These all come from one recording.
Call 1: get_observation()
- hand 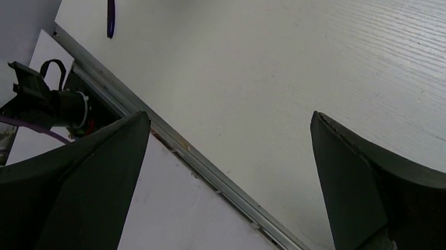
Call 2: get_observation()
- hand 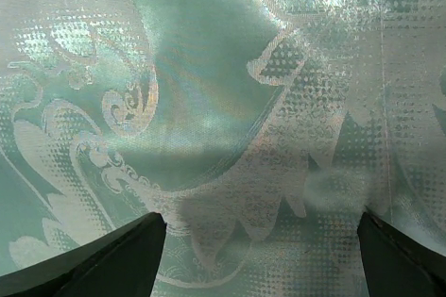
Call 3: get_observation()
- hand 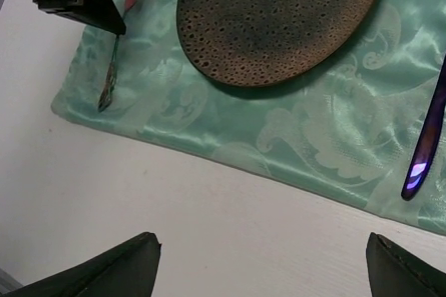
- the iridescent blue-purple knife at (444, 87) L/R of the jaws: Right
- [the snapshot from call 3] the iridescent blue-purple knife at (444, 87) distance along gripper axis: 21.1 centimetres
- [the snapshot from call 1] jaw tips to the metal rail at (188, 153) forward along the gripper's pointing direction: 10.4 centimetres
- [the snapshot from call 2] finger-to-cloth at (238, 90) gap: 5.2 centimetres
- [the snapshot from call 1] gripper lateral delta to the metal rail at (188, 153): Left: 6.7 centimetres
